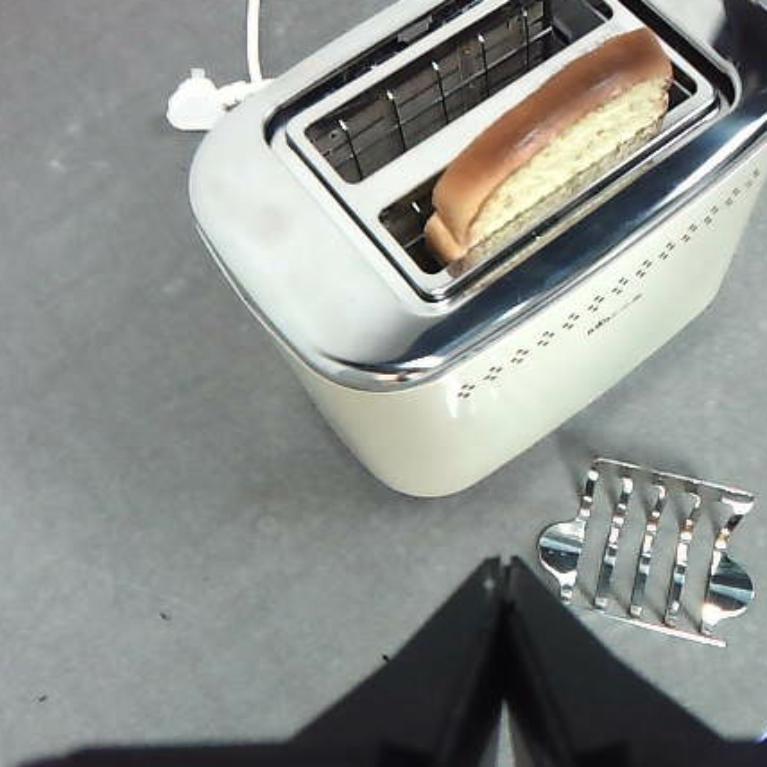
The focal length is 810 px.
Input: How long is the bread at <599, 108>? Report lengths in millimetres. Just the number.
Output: 106
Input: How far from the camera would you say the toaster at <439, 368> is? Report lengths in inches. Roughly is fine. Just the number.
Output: 12
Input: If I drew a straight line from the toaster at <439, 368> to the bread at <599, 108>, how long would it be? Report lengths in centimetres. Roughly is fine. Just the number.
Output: 11
